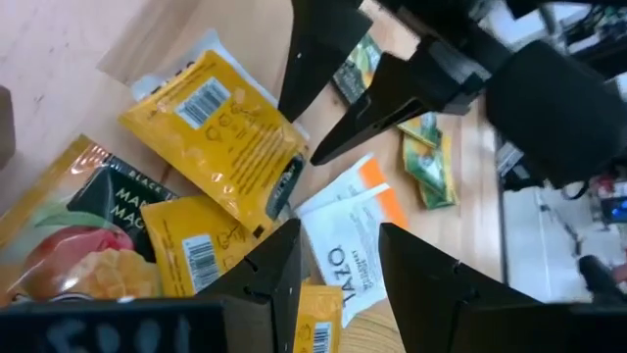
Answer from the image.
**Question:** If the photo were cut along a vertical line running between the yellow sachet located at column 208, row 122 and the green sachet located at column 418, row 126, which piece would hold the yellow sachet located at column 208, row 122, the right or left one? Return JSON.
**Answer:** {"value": "left"}

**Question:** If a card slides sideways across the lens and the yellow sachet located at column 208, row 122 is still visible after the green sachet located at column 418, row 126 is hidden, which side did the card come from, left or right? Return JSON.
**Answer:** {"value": "right"}

